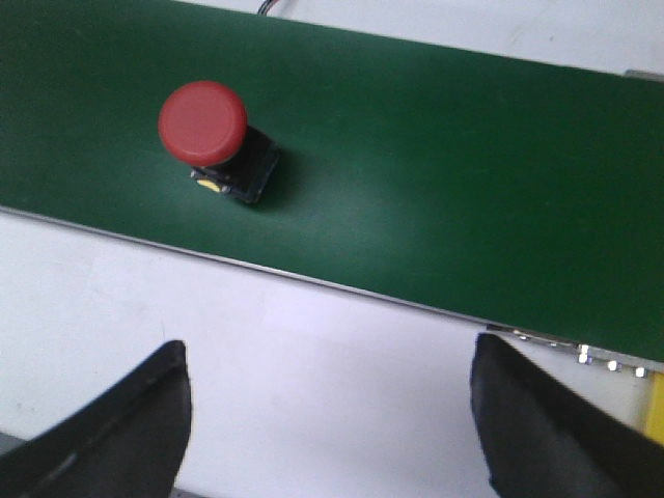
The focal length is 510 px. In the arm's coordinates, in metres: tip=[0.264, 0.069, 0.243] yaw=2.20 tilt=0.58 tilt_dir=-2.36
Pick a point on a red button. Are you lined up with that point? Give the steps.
Red button: at (214, 134)
Going straight down, the gripper lands at: (377, 358)
Error right in the image ≈ -0.057 m
Error up in the image ≈ 0.093 m
Image right, in the arm's axes = (cos(yaw), sin(yaw)) = (cos(2.20), sin(2.20)) = (-0.589, 0.808)
Image up, in the arm's axes = (-sin(yaw), cos(yaw)) = (-0.808, -0.589)
Move = error right × image right + error up × image up = -0.057 × (-0.589, 0.808) + 0.093 × (-0.808, -0.589) = (-0.042, -0.101) m
New position = tip + move = (0.264, 0.069) + (-0.042, -0.101) = (0.222, -0.032) m
Length of the move = √((-0.042)² + (-0.101)²) = 0.109 m
Lined up (within 0.02 m)? 0.109 ≥ 0.02, so no
